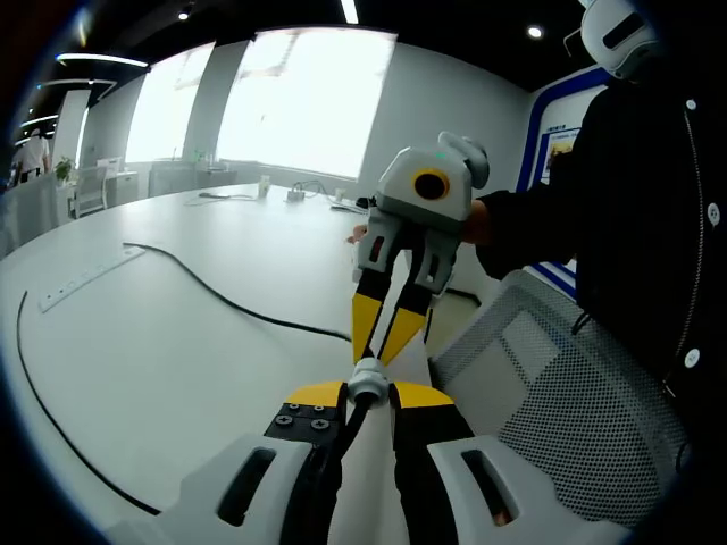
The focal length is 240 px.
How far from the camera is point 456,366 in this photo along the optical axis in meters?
0.274

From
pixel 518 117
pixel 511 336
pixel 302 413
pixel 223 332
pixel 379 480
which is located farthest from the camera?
pixel 518 117

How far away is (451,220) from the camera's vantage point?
18.8 cm

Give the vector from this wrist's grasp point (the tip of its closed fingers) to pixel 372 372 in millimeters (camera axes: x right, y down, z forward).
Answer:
(-1, -5, 7)

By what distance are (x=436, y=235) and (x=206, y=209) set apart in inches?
34.37

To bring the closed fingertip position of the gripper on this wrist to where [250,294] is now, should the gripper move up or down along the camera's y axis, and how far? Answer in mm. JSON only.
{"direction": "up", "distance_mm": 28}

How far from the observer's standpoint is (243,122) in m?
2.016

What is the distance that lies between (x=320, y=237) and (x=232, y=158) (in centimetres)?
236.9

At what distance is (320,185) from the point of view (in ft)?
7.250

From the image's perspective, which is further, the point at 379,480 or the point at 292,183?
the point at 292,183

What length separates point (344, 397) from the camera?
103 mm

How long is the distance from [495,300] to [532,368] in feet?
0.320

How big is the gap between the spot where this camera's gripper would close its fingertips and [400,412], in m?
0.037

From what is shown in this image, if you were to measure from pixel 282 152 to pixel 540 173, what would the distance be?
2.517 metres

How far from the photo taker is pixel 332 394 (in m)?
0.096

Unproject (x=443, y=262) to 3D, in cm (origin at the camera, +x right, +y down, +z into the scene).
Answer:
(6.2, -1.0, 19.0)

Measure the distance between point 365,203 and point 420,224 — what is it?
4.347 ft

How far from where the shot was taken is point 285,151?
84.70 inches

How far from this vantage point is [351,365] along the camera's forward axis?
0.265 metres

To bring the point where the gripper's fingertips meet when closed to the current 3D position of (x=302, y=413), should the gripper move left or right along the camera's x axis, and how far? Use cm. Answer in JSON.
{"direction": "left", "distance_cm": 2.8}

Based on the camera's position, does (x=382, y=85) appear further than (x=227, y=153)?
No

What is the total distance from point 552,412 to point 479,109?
8.507 feet

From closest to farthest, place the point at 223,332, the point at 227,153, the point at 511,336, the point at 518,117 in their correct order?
1. the point at 511,336
2. the point at 223,332
3. the point at 518,117
4. the point at 227,153

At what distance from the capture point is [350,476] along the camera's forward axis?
13.9 centimetres

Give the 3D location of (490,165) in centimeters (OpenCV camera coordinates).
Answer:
(121.1, -108.4, 197.6)

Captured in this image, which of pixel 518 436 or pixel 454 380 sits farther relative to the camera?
pixel 454 380

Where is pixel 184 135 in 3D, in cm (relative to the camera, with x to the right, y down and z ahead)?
(-234.1, -178.1, 200.6)
